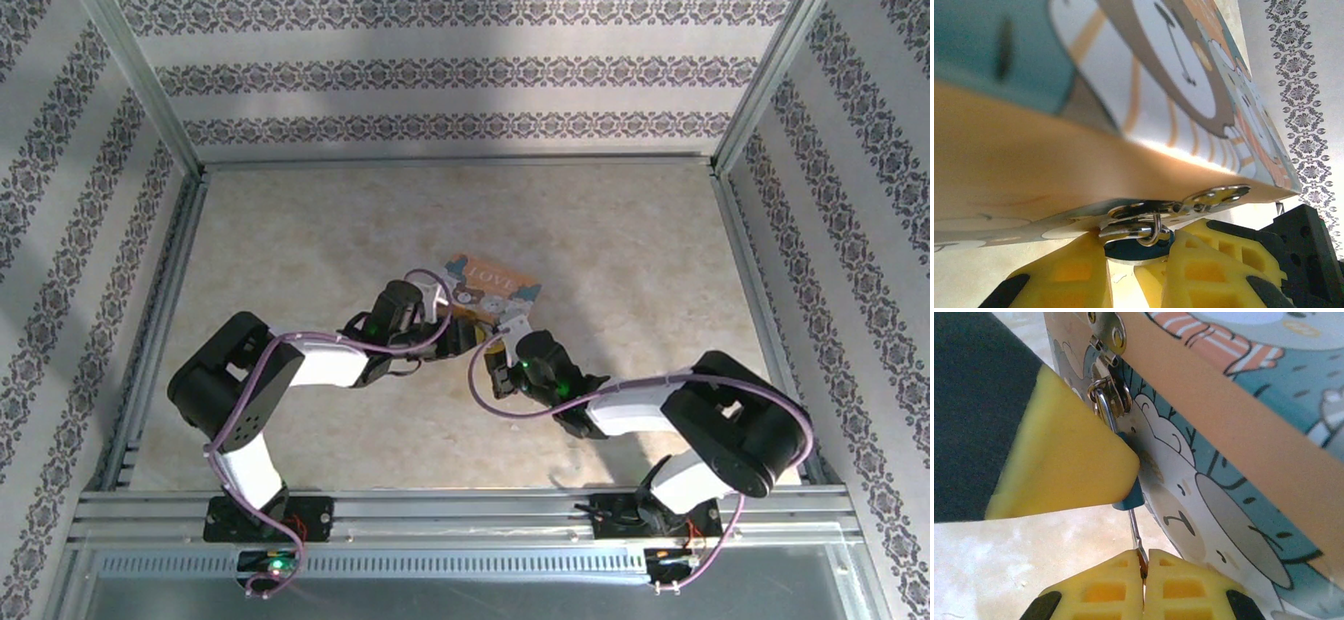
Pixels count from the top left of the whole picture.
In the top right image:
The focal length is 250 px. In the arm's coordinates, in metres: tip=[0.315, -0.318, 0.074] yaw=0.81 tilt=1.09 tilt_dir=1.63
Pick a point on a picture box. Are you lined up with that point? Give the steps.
Picture box: at (1030, 154)
Spot straight below the gripper: (1048, 239)
Offset right in the image ≈ -0.061 m
Offset up in the image ≈ 0.019 m
Image right, in the arm's axes = (cos(yaw), sin(yaw)) = (cos(0.81), sin(0.81)) = (0.689, 0.724)
Image up, in the arm's axes = (-sin(yaw), cos(yaw)) = (-0.724, 0.689)
Move = offset right * image right + offset up * image up = -0.061 * (0.689, 0.724) + 0.019 * (-0.724, 0.689) = (-0.056, -0.031) m
New position = tip + move = (0.315, -0.318) + (-0.056, -0.031) = (0.259, -0.349) m
Distance to move = sqrt((-0.056)^2 + (-0.031)^2) = 0.064 m
Lined up (within 0.02 m)? 0.064 >= 0.02, so no
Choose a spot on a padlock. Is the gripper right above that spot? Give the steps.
Padlock: at (1126, 229)
Spot straight below the gripper: (1048, 239)
Offset right in the image ≈ -0.018 m, ignoring height (the point only appears right of the landing spot because of the viewpoint)
Offset up in the image ≈ 0.008 m
Image right, in the arm's axes = (cos(yaw), sin(yaw)) = (cos(0.81), sin(0.81)) = (0.689, 0.724)
Image up, in the arm's axes = (-sin(yaw), cos(yaw)) = (-0.724, 0.689)
Move = offset right * image right + offset up * image up = -0.018 * (0.689, 0.724) + 0.008 * (-0.724, 0.689) = (-0.018, -0.008) m
New position = tip + move = (0.315, -0.318) + (-0.018, -0.008) = (0.297, -0.326) m
Distance to move = sqrt((-0.018)^2 + (-0.008)^2) = 0.01970 m
Lined up (within 0.02 m)? 0.01970 < 0.02, so yes
